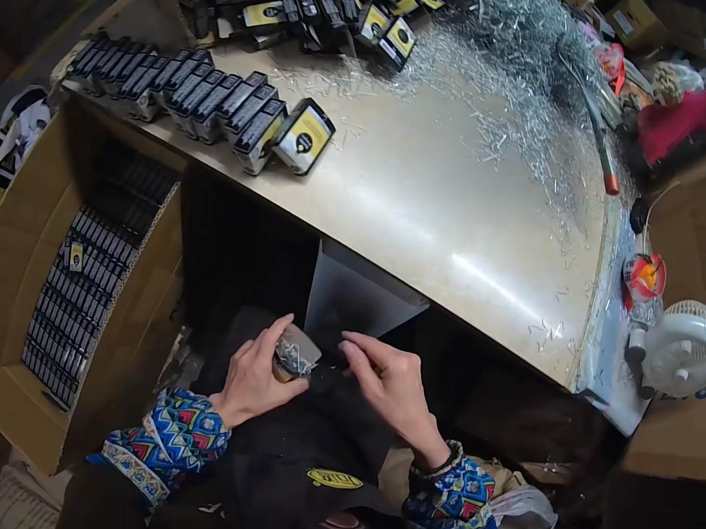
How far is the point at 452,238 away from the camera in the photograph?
374 mm

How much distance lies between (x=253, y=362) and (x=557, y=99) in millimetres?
716

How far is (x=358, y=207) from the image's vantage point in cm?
35.3

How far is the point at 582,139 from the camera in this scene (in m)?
0.484

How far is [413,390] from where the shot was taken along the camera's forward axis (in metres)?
0.296

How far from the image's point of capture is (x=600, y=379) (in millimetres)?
398

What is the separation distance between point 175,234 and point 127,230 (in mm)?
243

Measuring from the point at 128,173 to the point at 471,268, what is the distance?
62.8 cm

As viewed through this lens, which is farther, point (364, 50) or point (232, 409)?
point (364, 50)

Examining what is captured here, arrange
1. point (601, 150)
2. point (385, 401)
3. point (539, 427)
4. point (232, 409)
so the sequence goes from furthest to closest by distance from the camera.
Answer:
point (539, 427)
point (601, 150)
point (232, 409)
point (385, 401)

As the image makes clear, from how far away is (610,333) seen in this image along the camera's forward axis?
43.2cm

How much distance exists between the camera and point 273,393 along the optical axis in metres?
0.348

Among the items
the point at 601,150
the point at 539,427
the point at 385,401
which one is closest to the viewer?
the point at 385,401

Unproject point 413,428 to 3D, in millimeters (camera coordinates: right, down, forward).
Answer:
(64, 167, 287)

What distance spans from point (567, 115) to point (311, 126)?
54.1cm

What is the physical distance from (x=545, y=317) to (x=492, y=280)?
11.6 centimetres

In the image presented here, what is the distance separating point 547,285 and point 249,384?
1.414 feet

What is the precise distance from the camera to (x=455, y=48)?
437mm

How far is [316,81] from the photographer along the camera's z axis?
0.369 metres

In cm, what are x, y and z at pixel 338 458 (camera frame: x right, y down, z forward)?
(-1.8, 29.2, 40.9)

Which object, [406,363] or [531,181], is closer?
[406,363]

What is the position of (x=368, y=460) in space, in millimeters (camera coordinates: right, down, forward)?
(32, 329, 456)
